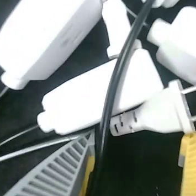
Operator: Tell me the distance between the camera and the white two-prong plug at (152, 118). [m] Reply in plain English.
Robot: The depth is 0.116 meters.
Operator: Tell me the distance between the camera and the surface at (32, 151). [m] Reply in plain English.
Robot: The depth is 0.141 meters.
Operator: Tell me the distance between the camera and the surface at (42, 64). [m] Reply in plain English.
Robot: The depth is 0.114 meters.
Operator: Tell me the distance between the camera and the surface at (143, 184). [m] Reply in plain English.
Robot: The depth is 0.139 meters.
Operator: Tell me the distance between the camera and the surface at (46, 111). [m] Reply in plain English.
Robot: The depth is 0.116 meters.
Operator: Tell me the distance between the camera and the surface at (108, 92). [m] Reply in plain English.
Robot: The depth is 0.105 meters.
